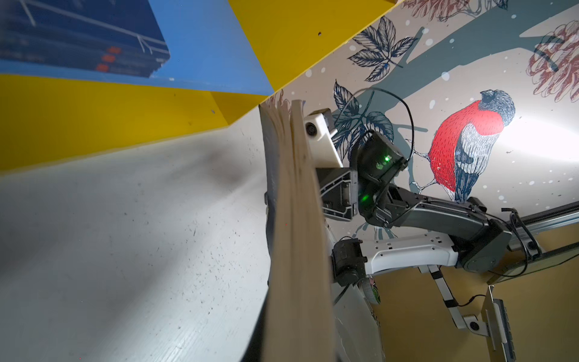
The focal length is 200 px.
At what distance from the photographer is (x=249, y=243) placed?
397 millimetres

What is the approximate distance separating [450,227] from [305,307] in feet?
1.441

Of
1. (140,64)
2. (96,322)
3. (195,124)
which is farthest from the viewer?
(195,124)

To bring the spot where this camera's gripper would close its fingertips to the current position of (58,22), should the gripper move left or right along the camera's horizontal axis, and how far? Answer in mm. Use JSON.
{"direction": "left", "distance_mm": 100}

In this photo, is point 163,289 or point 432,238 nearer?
point 163,289

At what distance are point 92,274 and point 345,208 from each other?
0.905 ft

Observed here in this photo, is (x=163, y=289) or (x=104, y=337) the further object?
(x=163, y=289)

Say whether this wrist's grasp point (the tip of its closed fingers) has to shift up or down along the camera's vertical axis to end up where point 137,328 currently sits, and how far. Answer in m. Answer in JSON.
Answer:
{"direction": "down", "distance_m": 0.093}

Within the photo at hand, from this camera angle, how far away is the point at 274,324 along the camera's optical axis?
0.068m

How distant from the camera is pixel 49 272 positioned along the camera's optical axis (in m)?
0.171

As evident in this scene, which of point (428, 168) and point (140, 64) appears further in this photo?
point (428, 168)

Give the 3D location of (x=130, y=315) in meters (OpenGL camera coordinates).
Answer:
(-0.159, -0.130, -0.205)

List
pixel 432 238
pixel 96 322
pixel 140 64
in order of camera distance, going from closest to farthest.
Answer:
pixel 140 64
pixel 96 322
pixel 432 238

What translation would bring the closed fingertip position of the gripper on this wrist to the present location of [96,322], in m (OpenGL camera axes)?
(-0.171, -0.072, -0.089)

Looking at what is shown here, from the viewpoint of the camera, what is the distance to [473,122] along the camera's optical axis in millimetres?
609

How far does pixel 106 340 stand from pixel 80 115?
216 mm

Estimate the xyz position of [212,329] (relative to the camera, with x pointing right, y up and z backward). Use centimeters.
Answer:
(-10.0, -19.0, -27.0)

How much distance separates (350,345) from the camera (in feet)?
1.935

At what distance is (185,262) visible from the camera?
0.273 metres

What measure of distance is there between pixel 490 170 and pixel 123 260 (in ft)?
2.999

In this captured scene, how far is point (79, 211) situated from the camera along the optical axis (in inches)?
7.96

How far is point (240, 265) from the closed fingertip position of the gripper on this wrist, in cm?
28.9

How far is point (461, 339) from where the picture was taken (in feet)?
2.786

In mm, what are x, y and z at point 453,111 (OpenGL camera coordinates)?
(500, 184, -615)

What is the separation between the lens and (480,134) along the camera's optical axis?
613mm

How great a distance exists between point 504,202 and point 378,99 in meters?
0.510

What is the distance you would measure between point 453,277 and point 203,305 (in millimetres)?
877
